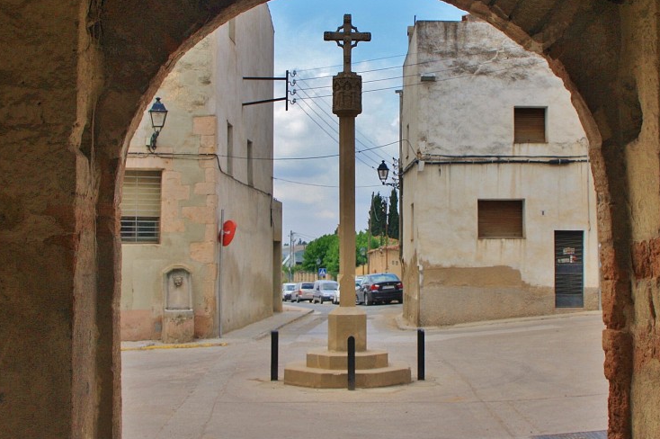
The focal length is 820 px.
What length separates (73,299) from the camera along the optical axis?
13.0 ft

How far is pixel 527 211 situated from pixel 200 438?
13693mm

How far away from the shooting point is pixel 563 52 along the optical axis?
15.2ft

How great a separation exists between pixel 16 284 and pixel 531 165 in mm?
17060

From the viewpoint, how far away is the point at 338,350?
36.3 feet

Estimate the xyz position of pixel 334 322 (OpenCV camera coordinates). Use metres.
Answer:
(0.06, 1.39, 11.10)

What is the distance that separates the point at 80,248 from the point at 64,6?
3.96ft

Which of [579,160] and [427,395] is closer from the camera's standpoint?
[427,395]

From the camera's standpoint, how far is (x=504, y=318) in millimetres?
19530

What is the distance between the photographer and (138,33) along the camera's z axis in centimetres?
451

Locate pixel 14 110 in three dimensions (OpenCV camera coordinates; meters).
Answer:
(-1.55, -0.54, 4.07)

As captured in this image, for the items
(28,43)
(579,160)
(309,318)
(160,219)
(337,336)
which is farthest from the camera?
(309,318)

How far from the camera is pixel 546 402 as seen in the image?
355 inches

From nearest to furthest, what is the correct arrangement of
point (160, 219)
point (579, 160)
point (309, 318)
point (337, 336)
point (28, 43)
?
point (28, 43)
point (337, 336)
point (160, 219)
point (579, 160)
point (309, 318)

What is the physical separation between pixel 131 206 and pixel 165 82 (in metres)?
2.56

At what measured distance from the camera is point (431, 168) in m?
19.7

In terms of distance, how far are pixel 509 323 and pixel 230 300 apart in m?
6.38

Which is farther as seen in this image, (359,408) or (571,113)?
(571,113)

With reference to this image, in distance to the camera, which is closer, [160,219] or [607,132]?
[607,132]

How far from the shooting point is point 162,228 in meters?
16.2

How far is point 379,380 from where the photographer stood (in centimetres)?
1027

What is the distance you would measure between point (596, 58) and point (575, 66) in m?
0.13

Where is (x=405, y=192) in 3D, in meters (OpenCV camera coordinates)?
(2.15, -0.75, 23.01)
